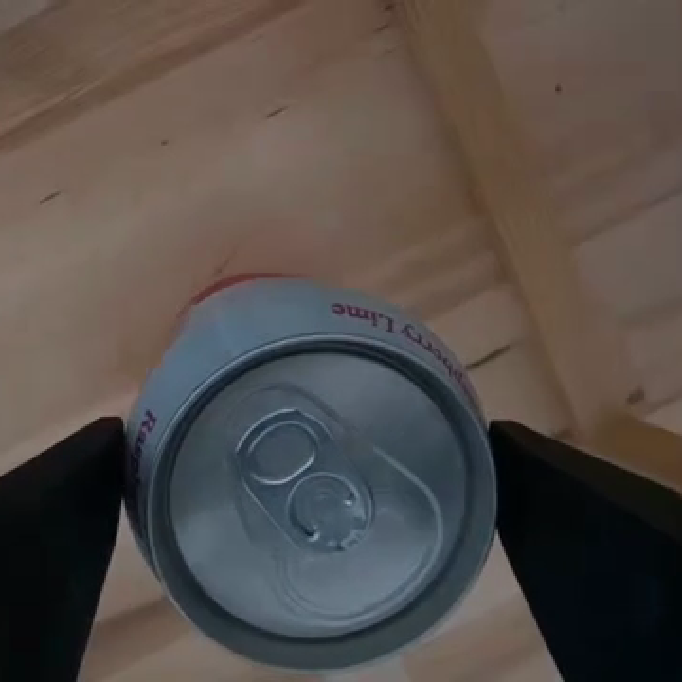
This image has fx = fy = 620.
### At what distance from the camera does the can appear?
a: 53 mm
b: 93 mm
b

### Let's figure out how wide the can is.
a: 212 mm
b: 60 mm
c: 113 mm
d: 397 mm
b

